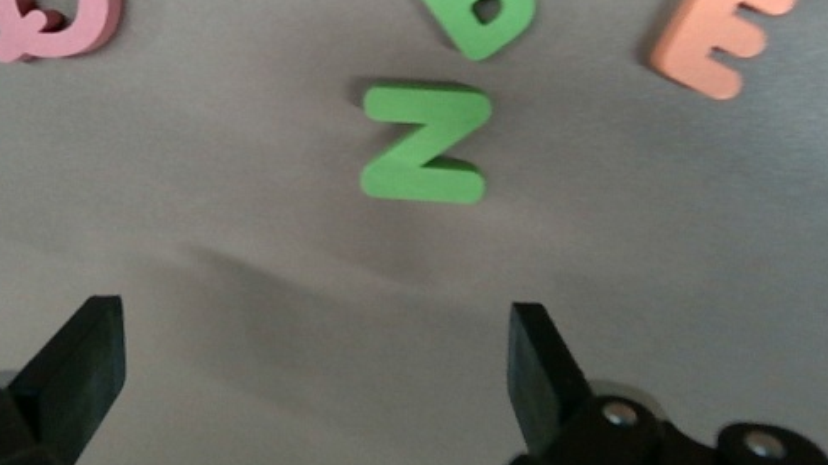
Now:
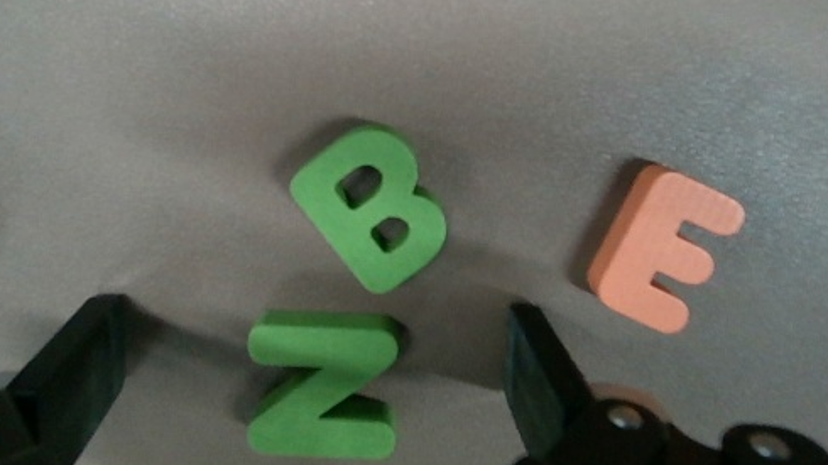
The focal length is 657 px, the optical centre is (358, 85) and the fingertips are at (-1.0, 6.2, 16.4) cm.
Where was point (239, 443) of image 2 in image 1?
[353, 187]
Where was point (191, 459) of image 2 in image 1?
[313, 203]
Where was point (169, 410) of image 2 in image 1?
[297, 161]
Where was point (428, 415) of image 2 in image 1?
[511, 173]
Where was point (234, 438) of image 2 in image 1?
[349, 183]
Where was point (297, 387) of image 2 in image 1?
[404, 140]
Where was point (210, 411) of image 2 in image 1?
[329, 164]
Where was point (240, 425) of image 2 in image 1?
[355, 172]
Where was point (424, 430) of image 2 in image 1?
[508, 186]
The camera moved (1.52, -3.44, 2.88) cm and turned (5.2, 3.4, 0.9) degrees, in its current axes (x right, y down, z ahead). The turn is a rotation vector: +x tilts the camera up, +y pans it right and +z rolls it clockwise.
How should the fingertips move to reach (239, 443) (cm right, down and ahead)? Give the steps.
Match in image 1: (353, 187)
Lens distortion: small
Without the rotation = (353, 187) rotated by (-5.2, -3.4, -0.9) degrees = (316, 250)
Parallax in y = 250 - 443 = -193 px
Pixels from centre = 250 - 85 = 165 px
Depth = (focal length * move down - pixels from centre * move ahead) / parallax = (657 * (-3.44) - 165 * 2.88) / (-193) = (-2260.08 - 475.2) / (-193) = -2735.28 / (-193) = 14.2 cm
Right of the camera = (x - centre x) * depth / focal length = (239 - 358) * 14.2 / 657 = -2.6 cm
Down from the camera = (y - centre y) * depth / focal length = (443 - 85) * 14.2 / 657 = 7.7 cm
Offset = (right, down, depth) - fingertips = (-2.6, 7.7, 14.2) - (-1.0, 6.2, 16.4) = (-1.6, 1.5, -2.2) cm
Would closing now pinch that exact spot? maybe
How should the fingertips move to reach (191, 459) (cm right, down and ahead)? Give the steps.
Match in image 1: (313, 203)
Lens distortion: small
Without the rotation = (313, 203) rotated by (-5.2, -3.4, -0.9) degrees = (275, 268)
Parallax in y = 268 - 459 = -191 px
Pixels from centre = 268 - 85 = 183 px
Depth = (focal length * move down - pixels from centre * move ahead) / parallax = (657 * (-3.44) - 183 * 2.88) / (-191) = (-2260.08 - 527.04) / (-191) = -2787.12 / (-191) = 14.6 cm
Right of the camera = (x - centre x) * depth / focal length = (191 - 358) * 14.6 / 657 = -3.7 cm
Down from the camera = (y - centre y) * depth / focal length = (459 - 85) * 14.6 / 657 = 8.3 cm
Offset = (right, down, depth) - fingertips = (-3.7, 8.3, 14.6) - (-1.0, 6.2, 16.4) = (-2.7, 2.1, -1.8) cm
Would closing now pinch that exact spot? no
